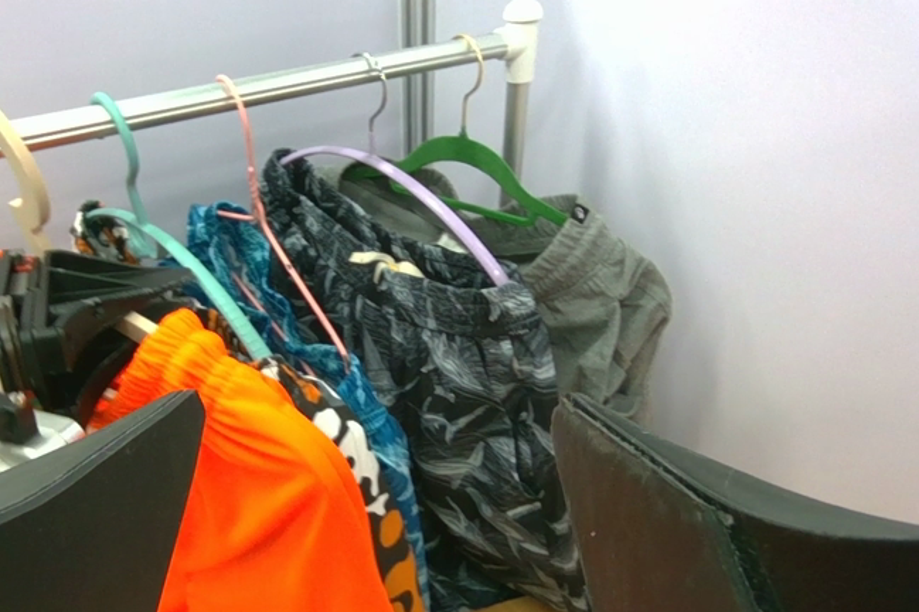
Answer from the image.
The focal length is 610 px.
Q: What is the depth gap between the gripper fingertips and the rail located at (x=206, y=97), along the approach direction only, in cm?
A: 30.9 cm
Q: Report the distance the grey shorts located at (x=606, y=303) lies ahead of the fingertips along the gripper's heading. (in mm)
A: 275 mm
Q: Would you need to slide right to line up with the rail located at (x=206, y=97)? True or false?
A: false
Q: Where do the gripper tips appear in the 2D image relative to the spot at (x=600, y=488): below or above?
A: above
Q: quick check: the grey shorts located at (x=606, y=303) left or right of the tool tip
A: right
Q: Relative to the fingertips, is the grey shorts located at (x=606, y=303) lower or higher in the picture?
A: higher
